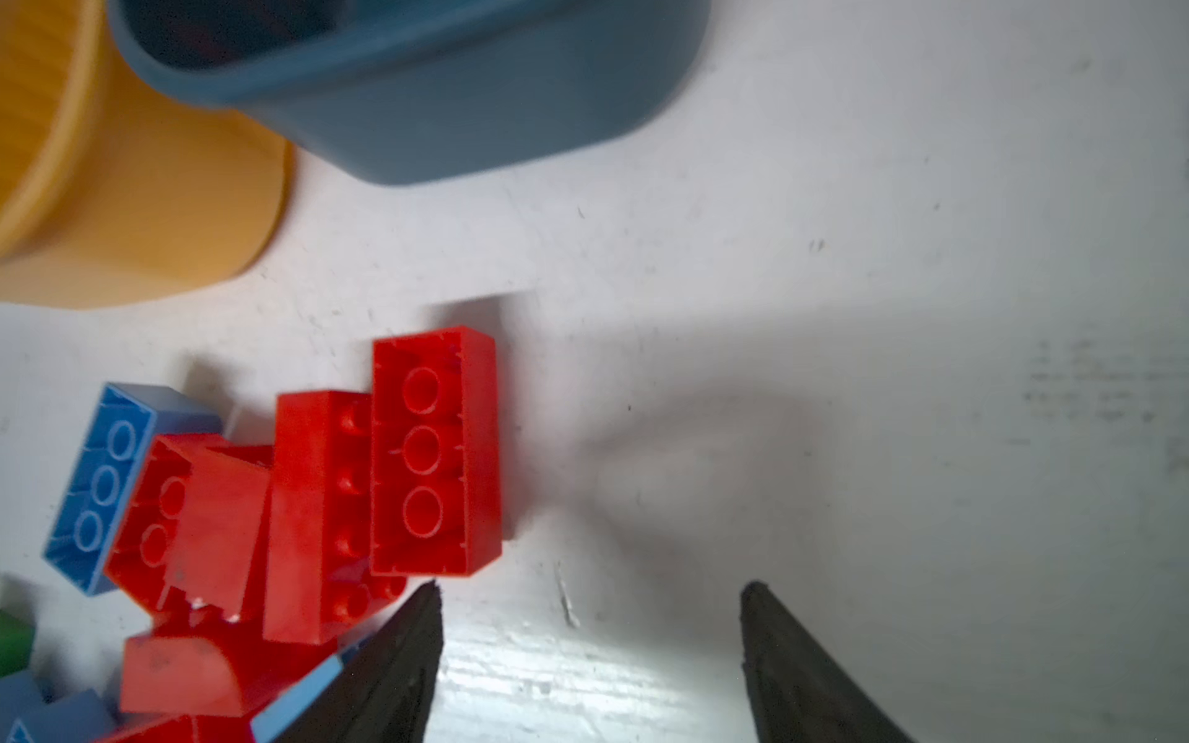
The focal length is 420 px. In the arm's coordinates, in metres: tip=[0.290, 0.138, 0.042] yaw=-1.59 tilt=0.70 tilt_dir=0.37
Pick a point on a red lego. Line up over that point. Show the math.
Red lego: pixel (435, 429)
Spot straight below the gripper: (618, 567)
Offset right in the picture ≈ -0.047 m
Offset up in the picture ≈ 0.037 m
Picture right, in the arm's axes = (cos(yaw), sin(yaw)) = (cos(-1.59), sin(-1.59)) = (-0.019, -1.000)
Picture up, in the arm's axes = (-sin(yaw), cos(yaw)) = (1.000, -0.019)
Move = offset right · picture right + offset up · picture up = -0.047 · (-0.019, -1.000) + 0.037 · (1.000, -0.019) = (0.038, 0.046) m
Goal = tip + move = (0.290, 0.138) + (0.038, 0.046) = (0.328, 0.184) m
Length of the move = √(0.038² + 0.046²) = 0.060 m
Lined up to begin with (within 0.02 m)? 0.060 ≥ 0.02, so no
